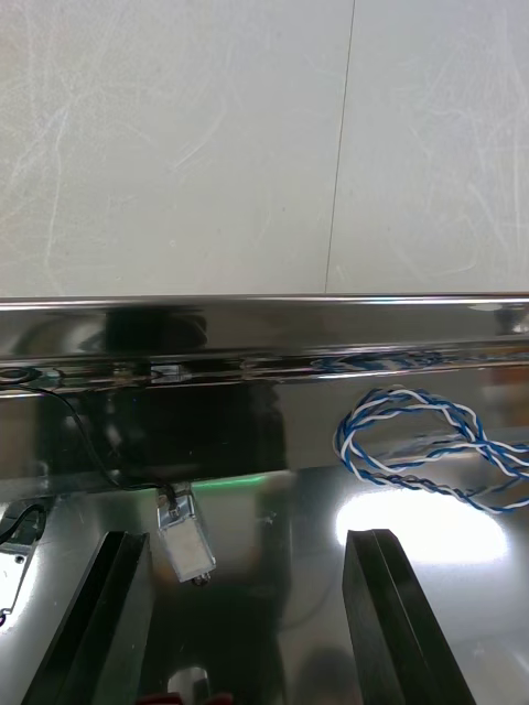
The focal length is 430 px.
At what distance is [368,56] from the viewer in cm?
11.6

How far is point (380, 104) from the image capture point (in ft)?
0.393

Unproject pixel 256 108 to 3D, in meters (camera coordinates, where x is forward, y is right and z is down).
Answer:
(0.113, 0.001, -0.061)

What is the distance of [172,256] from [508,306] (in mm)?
86

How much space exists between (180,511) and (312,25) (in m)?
0.139

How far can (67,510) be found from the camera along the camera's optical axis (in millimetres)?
122

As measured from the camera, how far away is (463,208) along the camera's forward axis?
13.3 cm

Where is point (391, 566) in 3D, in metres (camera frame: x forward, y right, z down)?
(0.091, 0.029, 0.048)

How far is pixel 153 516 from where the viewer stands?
0.129m

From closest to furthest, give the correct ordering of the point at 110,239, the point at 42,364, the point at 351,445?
the point at 42,364, the point at 110,239, the point at 351,445

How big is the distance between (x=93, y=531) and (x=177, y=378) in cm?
5.2

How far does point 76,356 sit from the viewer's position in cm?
8.5

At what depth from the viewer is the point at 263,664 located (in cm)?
15.1

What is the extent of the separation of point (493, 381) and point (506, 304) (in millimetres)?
53

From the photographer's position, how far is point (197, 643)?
14.3cm

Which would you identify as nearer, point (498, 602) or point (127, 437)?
point (127, 437)

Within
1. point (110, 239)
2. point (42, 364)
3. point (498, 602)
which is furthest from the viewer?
point (498, 602)

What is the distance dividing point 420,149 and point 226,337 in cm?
8.5

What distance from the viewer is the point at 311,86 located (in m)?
0.115

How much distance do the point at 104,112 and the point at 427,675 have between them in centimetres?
13.2

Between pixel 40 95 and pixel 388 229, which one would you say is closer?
pixel 40 95

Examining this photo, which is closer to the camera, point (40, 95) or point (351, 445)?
point (40, 95)

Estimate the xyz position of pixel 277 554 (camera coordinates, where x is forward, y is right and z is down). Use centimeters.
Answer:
(14.2, 0.8, 7.0)
